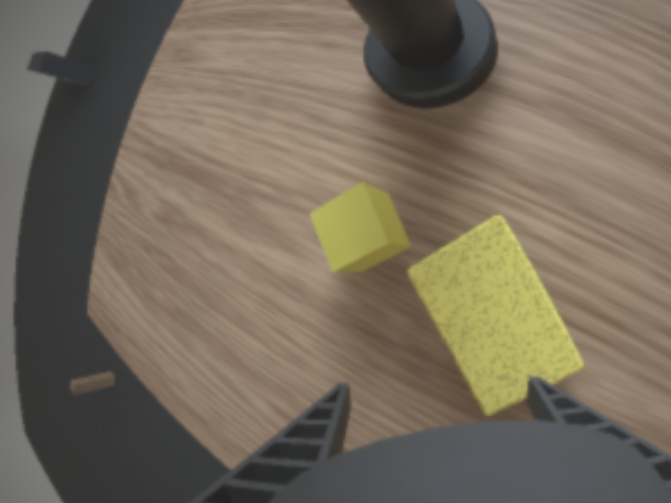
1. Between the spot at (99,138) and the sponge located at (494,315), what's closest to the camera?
the sponge located at (494,315)
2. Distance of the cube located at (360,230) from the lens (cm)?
around 21.0 centimeters
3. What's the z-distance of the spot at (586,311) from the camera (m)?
around 0.179 meters
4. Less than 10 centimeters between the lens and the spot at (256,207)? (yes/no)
no
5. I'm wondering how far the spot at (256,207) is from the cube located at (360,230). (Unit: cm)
around 12.0 centimeters
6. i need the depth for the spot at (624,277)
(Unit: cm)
around 16.8 centimeters
